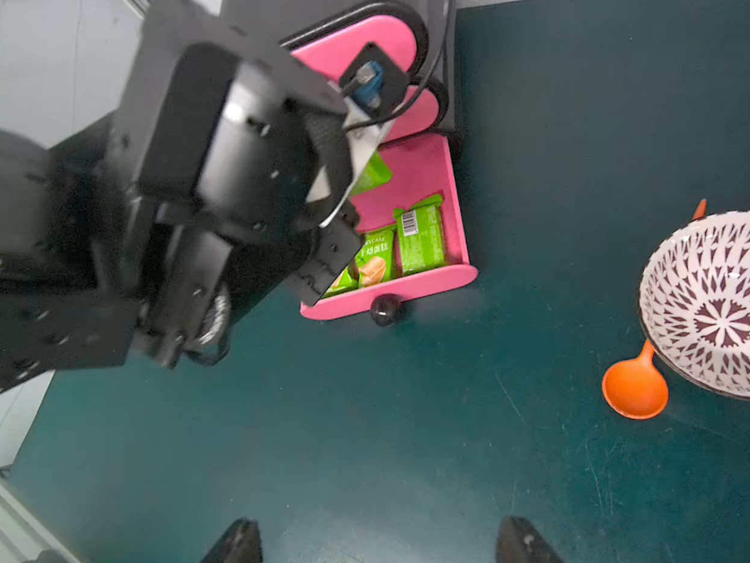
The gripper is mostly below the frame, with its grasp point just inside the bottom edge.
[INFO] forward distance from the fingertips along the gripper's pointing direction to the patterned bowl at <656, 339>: 18.6 centimeters.
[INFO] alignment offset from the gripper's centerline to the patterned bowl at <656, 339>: 20.0 centimeters right and 5.2 centimeters down.
